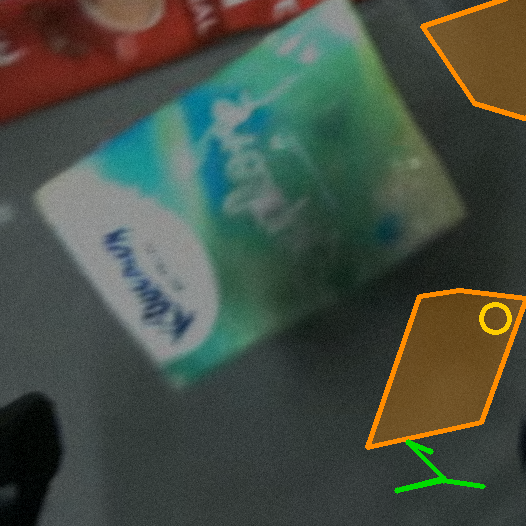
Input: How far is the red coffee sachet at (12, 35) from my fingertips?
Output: Looks like 3.7 inches.
